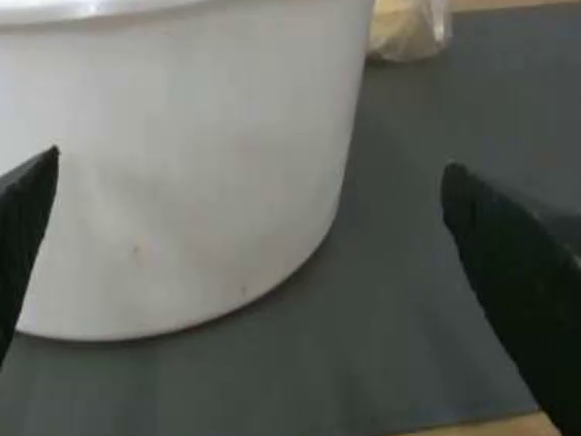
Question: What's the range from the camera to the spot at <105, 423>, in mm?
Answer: approximately 139 mm

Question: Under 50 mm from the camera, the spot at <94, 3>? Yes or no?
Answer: no

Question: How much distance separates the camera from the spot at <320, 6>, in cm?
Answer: approximately 14 cm

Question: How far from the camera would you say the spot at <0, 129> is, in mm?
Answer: approximately 114 mm

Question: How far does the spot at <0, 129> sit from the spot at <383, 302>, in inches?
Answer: approximately 5 in

